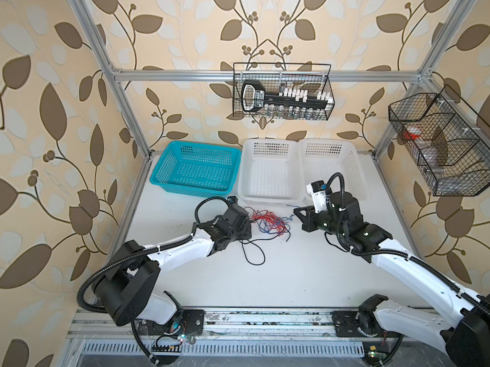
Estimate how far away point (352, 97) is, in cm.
101.8
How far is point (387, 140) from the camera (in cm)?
117.6
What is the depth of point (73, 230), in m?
0.762
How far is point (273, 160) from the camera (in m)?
1.183
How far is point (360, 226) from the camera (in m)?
0.612
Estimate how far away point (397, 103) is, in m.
0.848
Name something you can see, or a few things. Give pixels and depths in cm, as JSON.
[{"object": "red capped container", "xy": [413, 132], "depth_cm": 81.7}, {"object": "black tool with vials", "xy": [285, 102], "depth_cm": 85.8}, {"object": "teal plastic basket", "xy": [206, 170], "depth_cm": 115.8}]
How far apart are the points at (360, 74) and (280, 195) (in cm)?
56.8
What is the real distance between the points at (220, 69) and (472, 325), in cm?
96.7
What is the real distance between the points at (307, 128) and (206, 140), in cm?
49.7
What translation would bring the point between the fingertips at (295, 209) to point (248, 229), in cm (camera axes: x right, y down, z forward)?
-15.3, 6.3, -0.9
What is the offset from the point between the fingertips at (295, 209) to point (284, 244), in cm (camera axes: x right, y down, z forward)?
-1.9, 14.7, 11.0
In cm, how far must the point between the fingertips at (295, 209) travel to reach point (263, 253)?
22.4
